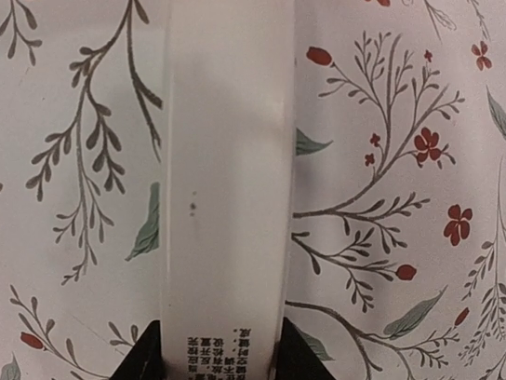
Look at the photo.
How big a vertical shift, in the gripper frame, aims the gripper at the remote control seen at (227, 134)?
(a) up by 0.066 m
(b) down by 0.066 m
-> a
